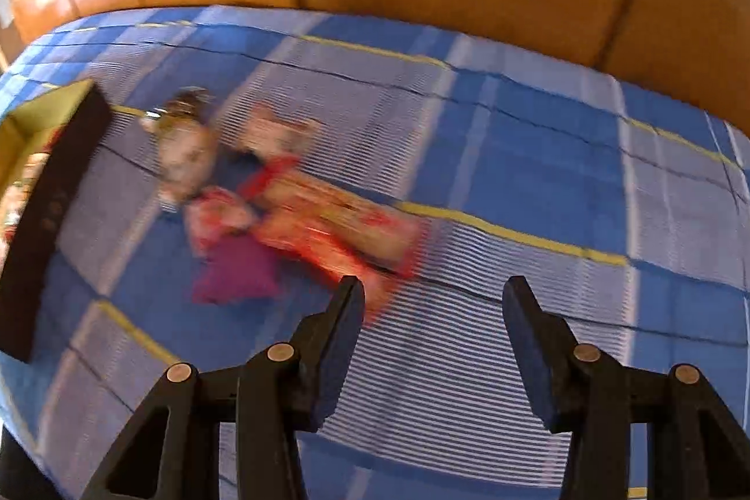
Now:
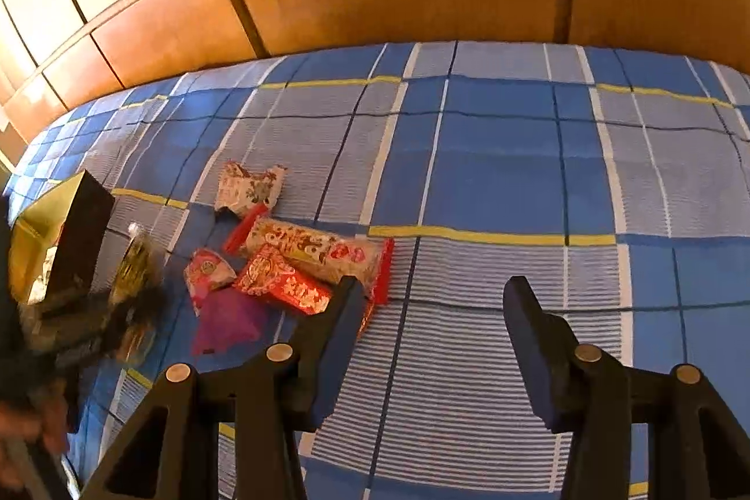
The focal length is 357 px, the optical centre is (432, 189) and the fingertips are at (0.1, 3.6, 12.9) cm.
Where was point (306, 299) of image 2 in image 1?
[332, 262]
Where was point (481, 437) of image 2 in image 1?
[488, 426]
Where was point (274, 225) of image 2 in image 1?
[303, 179]
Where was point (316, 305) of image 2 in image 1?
[341, 271]
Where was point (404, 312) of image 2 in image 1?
[429, 292]
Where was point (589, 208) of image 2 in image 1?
[611, 228]
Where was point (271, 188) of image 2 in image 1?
[301, 140]
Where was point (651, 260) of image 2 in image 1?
[654, 288]
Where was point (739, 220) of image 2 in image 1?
[729, 270]
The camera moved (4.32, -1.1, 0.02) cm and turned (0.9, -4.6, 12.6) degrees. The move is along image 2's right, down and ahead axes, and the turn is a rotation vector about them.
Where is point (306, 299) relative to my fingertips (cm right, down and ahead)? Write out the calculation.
In image 1: (332, 262)
Lens distortion: too large to triangulate
Estimated depth ~ 18.8 cm
Right of the camera ~ -7.2 cm
Down from the camera ~ 6.3 cm
From the fingertips = (right, down, depth) - fingertips = (-7.2, 6.3, 18.8) - (0.1, 3.6, 12.9) = (-7.3, 2.7, 5.9) cm
Between the fingers? no
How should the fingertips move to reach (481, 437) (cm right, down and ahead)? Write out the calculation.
In image 1: (488, 426)
Lens distortion: too large to triangulate
Estimated depth ~ 15.2 cm
Right of the camera ~ 2.5 cm
Down from the camera ~ 12.9 cm
From the fingertips = (right, down, depth) - fingertips = (2.5, 12.9, 15.2) - (0.1, 3.6, 12.9) = (2.4, 9.3, 2.3) cm
Between the fingers? no
